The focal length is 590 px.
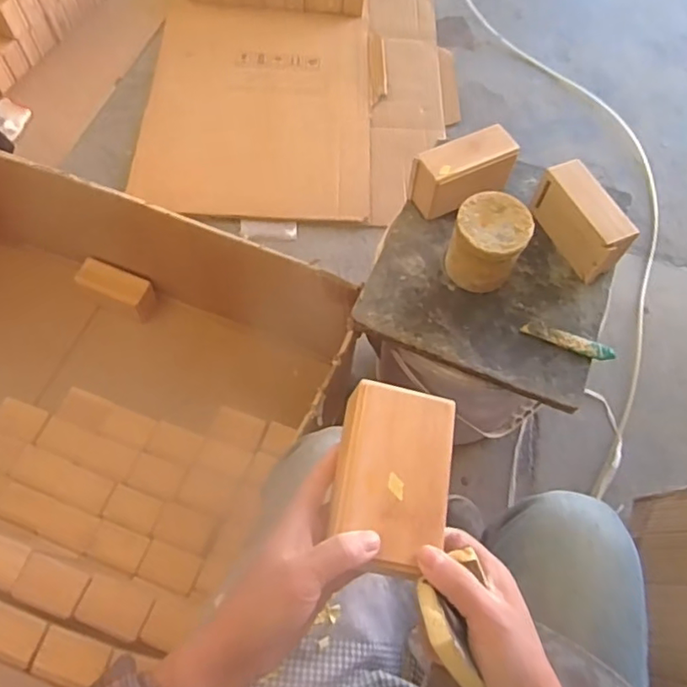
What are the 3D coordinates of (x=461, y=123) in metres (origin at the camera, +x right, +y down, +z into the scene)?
(0.256, -0.479, 1.248)

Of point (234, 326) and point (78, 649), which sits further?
point (234, 326)

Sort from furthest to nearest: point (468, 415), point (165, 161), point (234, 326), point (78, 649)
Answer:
point (165, 161) → point (234, 326) → point (468, 415) → point (78, 649)

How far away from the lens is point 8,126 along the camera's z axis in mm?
1222

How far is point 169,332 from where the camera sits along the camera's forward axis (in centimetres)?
108.9

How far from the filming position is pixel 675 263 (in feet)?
3.634

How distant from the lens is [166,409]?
108.8 cm

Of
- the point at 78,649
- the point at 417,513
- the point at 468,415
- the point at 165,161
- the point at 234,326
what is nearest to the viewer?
the point at 417,513

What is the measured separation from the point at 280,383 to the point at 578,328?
54.8 centimetres

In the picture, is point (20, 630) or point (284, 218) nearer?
point (20, 630)

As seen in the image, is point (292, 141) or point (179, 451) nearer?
point (179, 451)

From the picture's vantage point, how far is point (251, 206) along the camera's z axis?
1.186 meters

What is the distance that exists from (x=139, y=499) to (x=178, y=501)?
5.5cm

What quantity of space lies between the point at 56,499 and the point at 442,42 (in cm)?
125.6

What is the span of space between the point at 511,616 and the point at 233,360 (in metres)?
0.776

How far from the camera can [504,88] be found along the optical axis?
1.300 meters

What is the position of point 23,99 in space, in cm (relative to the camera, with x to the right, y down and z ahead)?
(-70.3, -53.9, 127.3)

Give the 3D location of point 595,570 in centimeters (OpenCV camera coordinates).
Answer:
(20.7, 18.5, 48.9)

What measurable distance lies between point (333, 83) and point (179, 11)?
16.29 inches

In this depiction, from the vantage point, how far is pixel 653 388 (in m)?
0.980

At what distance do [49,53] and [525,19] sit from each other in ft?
3.689

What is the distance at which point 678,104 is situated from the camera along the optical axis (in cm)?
123.5

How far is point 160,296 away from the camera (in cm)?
108.5
